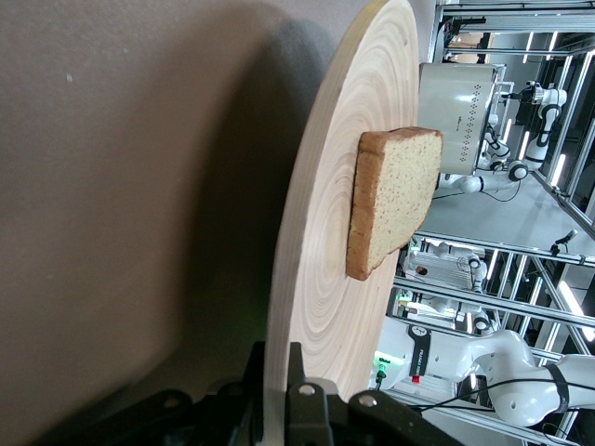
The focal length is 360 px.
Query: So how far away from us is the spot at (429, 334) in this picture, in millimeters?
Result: I'd estimate 887 mm.
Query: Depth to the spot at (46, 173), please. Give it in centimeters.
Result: Around 7.8 cm.
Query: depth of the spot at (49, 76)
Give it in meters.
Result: Its depth is about 0.075 m.
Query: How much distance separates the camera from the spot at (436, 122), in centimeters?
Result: 81.6 cm.
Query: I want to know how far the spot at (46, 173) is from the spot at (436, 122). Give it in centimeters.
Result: About 85.5 cm.
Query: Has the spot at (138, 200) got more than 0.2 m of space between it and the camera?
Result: No.
